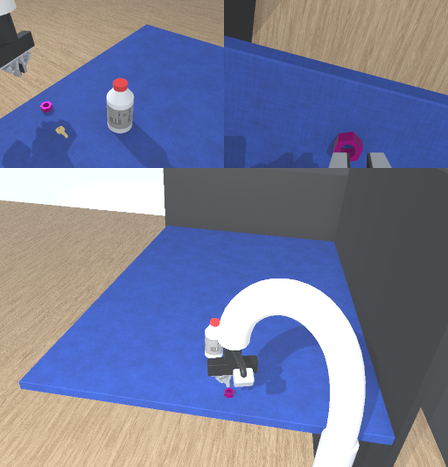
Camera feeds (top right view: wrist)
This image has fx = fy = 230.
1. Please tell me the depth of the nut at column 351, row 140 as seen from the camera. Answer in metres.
0.222 meters
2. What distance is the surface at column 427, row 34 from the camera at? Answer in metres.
1.112 meters
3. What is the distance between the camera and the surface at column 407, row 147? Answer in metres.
0.239 meters
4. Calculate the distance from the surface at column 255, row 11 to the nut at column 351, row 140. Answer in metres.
1.054 meters
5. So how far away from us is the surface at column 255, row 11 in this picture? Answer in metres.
1.115 meters
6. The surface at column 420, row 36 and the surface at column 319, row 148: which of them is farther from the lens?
the surface at column 420, row 36
